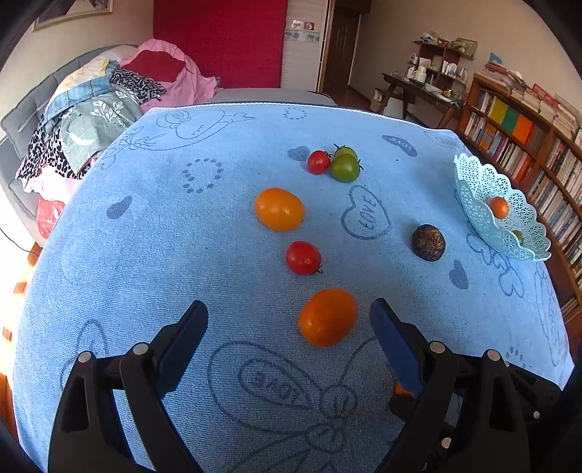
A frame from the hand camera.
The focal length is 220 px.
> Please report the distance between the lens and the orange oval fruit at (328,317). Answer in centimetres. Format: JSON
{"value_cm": 12.6}
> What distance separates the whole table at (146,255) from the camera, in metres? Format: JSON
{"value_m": 0.165}
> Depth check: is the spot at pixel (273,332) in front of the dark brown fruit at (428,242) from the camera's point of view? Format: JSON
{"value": true}
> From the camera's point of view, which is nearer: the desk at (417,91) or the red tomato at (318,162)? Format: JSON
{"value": "red tomato"}
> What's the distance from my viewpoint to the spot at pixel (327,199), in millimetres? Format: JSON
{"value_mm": 234}
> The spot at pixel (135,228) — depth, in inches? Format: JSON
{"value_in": 7.1}
